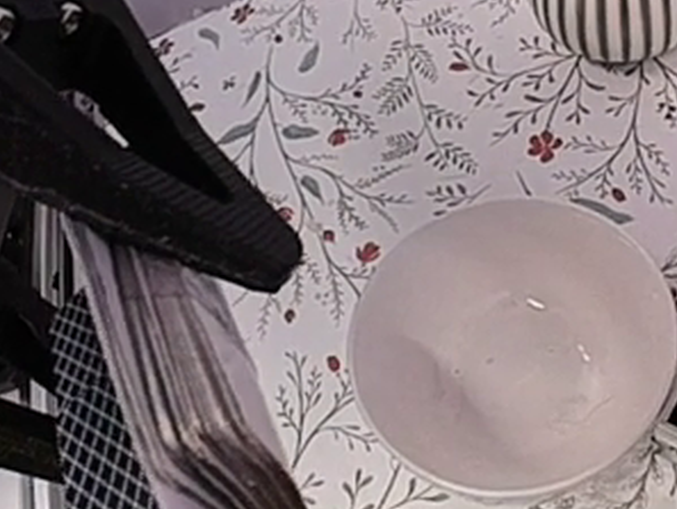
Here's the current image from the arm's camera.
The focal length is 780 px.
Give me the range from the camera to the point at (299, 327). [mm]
374
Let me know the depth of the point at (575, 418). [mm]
292
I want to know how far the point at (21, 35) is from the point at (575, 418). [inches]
9.7
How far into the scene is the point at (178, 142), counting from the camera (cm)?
13.7
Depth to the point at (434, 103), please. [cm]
42.2
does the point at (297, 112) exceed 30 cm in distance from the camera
Yes.
